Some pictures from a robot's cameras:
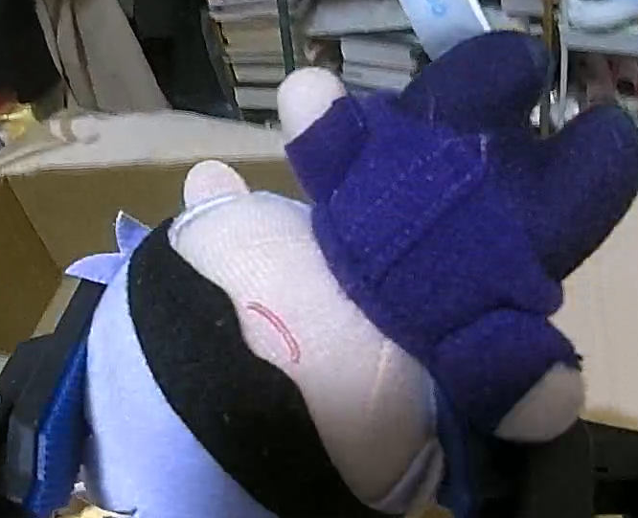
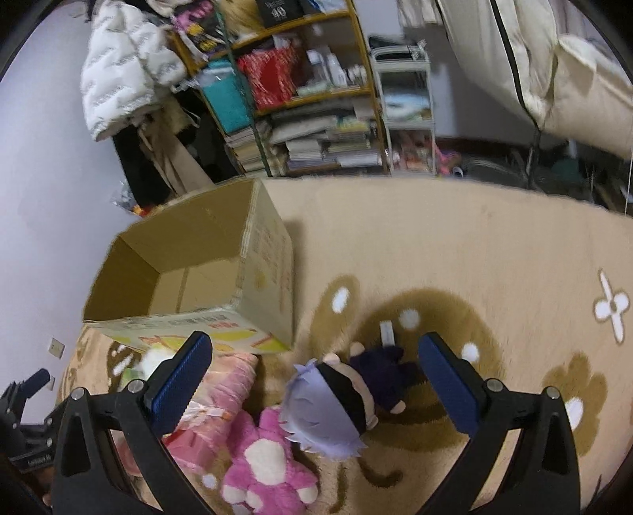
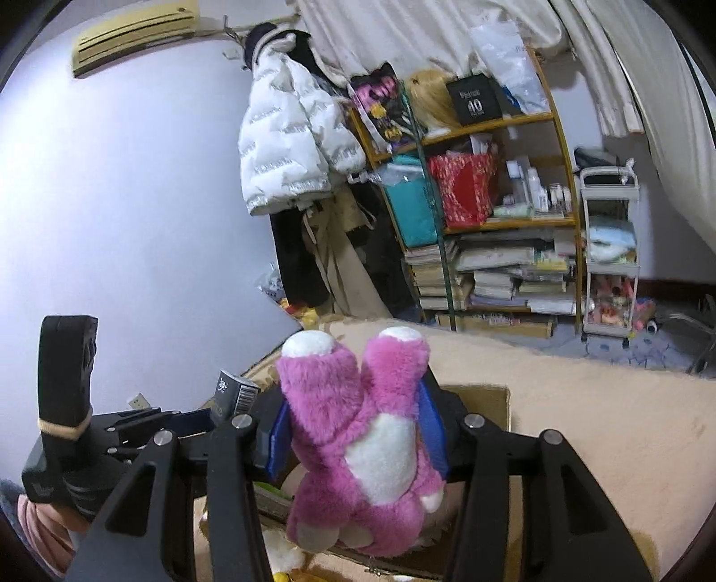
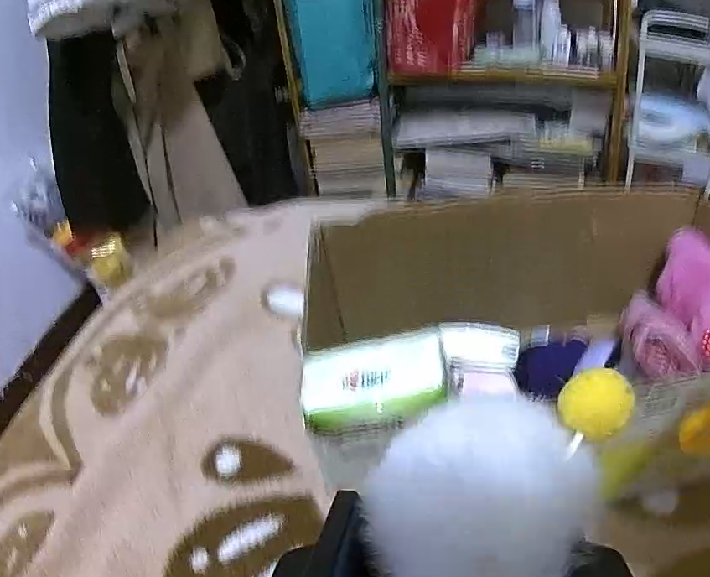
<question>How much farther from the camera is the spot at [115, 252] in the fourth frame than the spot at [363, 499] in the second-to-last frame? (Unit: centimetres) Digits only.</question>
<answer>105.0</answer>
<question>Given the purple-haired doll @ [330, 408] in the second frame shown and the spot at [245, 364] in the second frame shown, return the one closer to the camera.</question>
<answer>purple-haired doll @ [330, 408] in the second frame shown</answer>
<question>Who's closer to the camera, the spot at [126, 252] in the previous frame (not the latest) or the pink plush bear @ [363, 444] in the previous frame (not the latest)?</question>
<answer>pink plush bear @ [363, 444] in the previous frame (not the latest)</answer>
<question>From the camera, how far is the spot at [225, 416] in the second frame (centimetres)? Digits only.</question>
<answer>15.2</answer>
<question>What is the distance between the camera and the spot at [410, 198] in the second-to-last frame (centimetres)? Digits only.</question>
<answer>88.3</answer>
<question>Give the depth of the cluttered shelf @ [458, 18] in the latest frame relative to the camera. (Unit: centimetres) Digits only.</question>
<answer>91.6</answer>
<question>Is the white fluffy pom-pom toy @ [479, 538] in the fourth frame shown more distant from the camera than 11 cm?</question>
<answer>No.</answer>
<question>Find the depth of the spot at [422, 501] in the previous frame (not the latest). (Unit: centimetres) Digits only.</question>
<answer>8.7</answer>
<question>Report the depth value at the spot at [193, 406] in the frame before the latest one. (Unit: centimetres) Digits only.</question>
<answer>109.0</answer>
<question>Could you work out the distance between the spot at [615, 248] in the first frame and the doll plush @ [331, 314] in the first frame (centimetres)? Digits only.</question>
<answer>37.9</answer>
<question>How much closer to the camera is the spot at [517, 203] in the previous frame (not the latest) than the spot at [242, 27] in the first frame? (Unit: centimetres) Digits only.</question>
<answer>31.0</answer>
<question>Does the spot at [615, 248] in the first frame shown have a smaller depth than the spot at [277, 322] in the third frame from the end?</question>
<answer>No.</answer>
